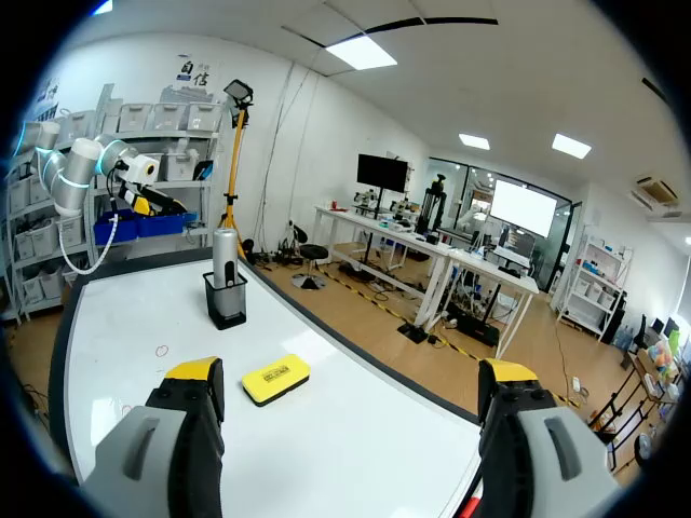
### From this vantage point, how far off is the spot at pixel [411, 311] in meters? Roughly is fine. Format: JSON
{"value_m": 2.3}

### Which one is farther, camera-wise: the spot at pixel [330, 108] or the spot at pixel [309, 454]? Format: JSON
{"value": "spot at pixel [330, 108]"}

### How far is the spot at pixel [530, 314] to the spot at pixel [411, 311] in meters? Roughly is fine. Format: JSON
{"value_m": 2.2}

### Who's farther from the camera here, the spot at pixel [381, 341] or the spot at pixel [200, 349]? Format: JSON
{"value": "spot at pixel [381, 341]"}

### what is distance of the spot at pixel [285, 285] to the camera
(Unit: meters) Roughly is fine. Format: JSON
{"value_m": 2.3}

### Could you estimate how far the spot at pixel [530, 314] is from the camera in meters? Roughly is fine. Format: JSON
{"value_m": 2.6}

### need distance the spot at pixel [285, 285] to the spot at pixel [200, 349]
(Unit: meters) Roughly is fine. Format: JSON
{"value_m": 2.0}

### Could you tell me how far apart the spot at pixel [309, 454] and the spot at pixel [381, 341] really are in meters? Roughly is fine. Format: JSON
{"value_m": 1.6}

